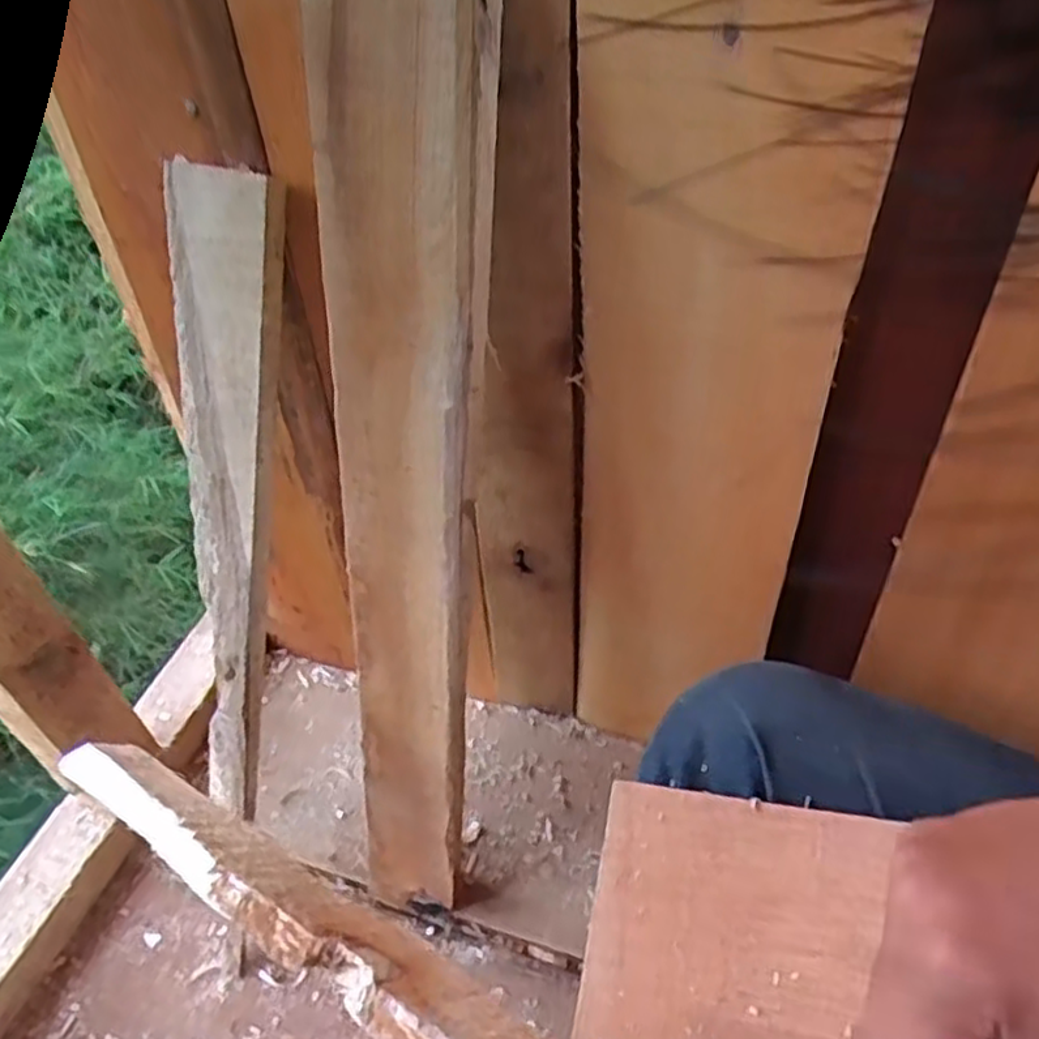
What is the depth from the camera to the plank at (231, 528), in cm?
44.3
